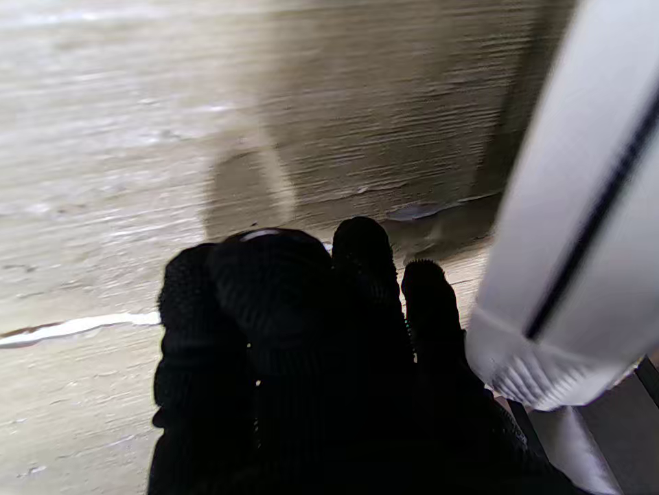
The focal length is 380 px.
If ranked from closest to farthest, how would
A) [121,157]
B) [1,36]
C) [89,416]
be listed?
[1,36] < [121,157] < [89,416]

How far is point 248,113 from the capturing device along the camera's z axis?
0.089 metres

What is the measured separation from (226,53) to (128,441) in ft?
0.781

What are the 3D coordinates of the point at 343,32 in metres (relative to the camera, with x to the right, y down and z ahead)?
(0.003, -0.045, 0.078)

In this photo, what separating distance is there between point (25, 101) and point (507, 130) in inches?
4.56

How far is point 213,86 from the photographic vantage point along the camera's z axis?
8.3cm

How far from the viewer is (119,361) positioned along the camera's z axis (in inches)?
6.41

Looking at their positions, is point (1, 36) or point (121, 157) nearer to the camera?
point (1, 36)

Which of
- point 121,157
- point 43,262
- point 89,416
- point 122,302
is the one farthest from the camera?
point 89,416

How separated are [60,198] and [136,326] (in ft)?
0.207

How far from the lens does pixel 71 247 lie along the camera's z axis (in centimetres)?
11.0

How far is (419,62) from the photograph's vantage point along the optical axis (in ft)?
0.283

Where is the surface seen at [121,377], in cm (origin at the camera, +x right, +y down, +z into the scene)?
(-8.8, 5.5, 17.2)

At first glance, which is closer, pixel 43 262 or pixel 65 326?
pixel 43 262

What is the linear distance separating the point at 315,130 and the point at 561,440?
1.598ft

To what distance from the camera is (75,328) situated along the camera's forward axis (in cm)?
13.9

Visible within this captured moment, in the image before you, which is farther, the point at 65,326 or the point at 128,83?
the point at 65,326

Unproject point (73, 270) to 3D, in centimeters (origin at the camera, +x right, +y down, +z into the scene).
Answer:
(-7.2, 0.7, 11.7)

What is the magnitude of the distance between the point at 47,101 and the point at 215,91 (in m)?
0.031

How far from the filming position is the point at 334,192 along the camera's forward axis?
0.114m

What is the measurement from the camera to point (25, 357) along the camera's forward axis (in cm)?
14.5

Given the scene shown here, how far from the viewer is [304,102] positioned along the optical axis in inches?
3.51

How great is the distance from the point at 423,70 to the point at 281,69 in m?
0.034
